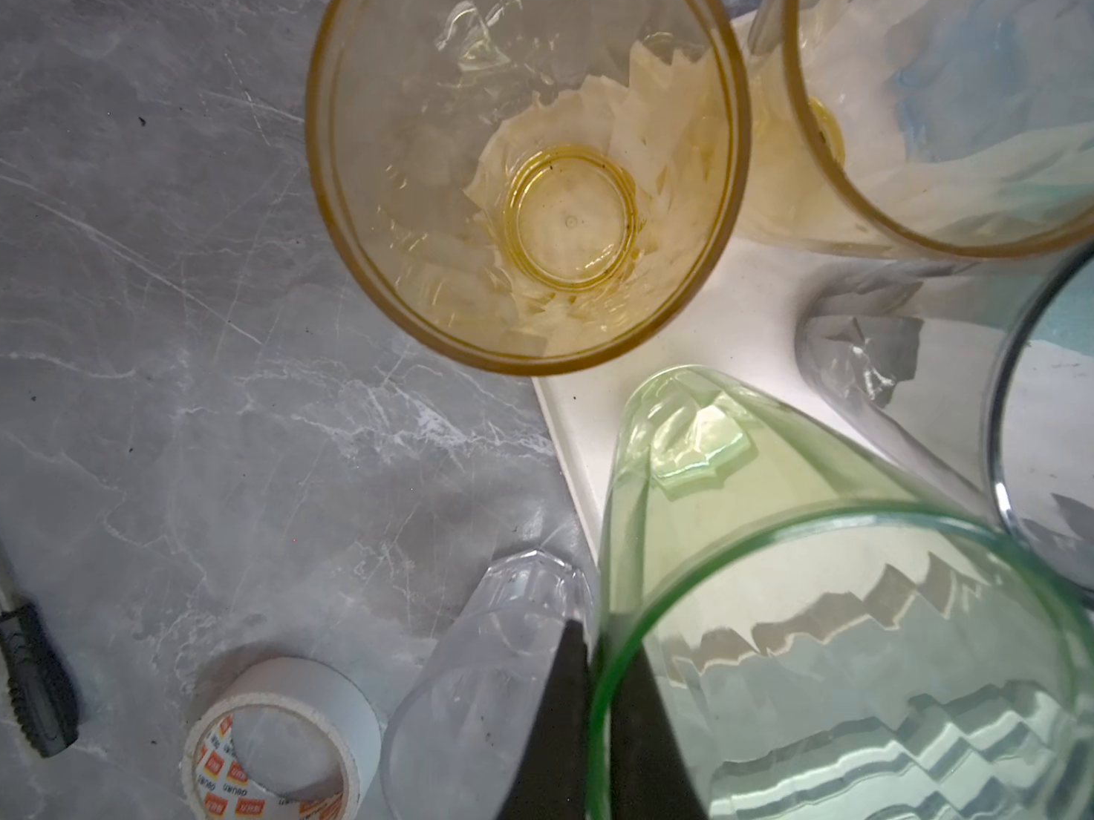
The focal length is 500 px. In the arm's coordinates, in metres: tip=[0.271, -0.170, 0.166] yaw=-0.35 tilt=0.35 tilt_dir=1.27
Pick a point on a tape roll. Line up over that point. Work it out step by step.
Tape roll: at (289, 685)
Where the gripper would land: (601, 438)
Gap right in the image ≈ -0.157 m
Gap up in the image ≈ -0.118 m
Image right, in the arm's axes = (cos(yaw), sin(yaw)) = (cos(-0.35), sin(-0.35)) = (0.939, -0.343)
Image up, in the arm's axes = (-sin(yaw), cos(yaw)) = (0.343, 0.939)
Move = gap right * image right + gap up * image up = -0.157 * (0.939, -0.343) + (-0.118) * (0.343, 0.939) = (-0.188, -0.057) m
Target = tip + move = (0.271, -0.170) + (-0.188, -0.057) = (0.083, -0.227) m
Distance to move = sqrt((-0.188)^2 + (-0.057)^2) = 0.196 m
Already lined up (within 0.02 m)? 0.196 >= 0.02, so no
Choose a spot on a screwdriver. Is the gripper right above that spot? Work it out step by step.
Screwdriver: at (41, 691)
Where the gripper would land: (601, 438)
Gap right in the image ≈ -0.289 m
Gap up in the image ≈ -0.127 m
Image right, in the arm's axes = (cos(yaw), sin(yaw)) = (cos(-0.35), sin(-0.35)) = (0.939, -0.343)
Image up, in the arm's axes = (-sin(yaw), cos(yaw)) = (0.343, 0.939)
Move = gap right * image right + gap up * image up = -0.289 * (0.939, -0.343) + (-0.127) * (0.343, 0.939) = (-0.315, -0.020) m
Target = tip + move = (0.271, -0.170) + (-0.315, -0.020) = (-0.044, -0.190) m
Distance to move = sqrt((-0.315)^2 + (-0.020)^2) = 0.316 m
Lined up (within 0.02 m)? 0.316 >= 0.02, so no
